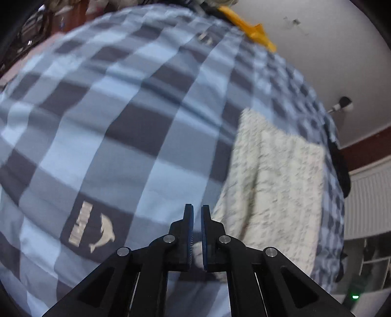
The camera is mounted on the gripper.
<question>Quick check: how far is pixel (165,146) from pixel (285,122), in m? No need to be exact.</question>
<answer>0.38m</answer>
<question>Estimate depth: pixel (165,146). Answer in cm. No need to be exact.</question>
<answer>21cm</answer>
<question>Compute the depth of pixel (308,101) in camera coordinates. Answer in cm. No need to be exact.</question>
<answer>66cm</answer>
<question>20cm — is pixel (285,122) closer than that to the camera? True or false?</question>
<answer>false</answer>
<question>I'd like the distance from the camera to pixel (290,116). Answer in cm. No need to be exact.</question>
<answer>43cm</answer>
